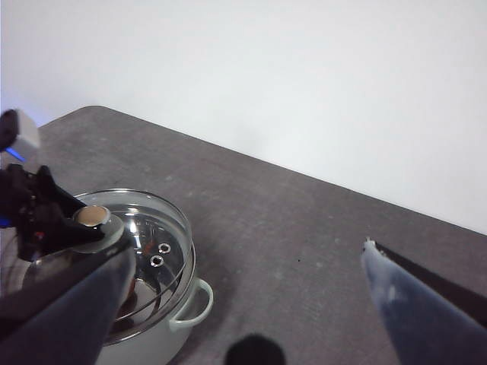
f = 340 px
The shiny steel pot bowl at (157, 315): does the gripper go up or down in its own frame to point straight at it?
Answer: down
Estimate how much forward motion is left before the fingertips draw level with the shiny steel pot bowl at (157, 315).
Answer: approximately 20.9 cm
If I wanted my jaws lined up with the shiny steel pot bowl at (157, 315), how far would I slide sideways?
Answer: left 10.8 cm
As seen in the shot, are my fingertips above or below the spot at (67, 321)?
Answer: above
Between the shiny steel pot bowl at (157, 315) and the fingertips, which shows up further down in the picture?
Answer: the shiny steel pot bowl at (157, 315)
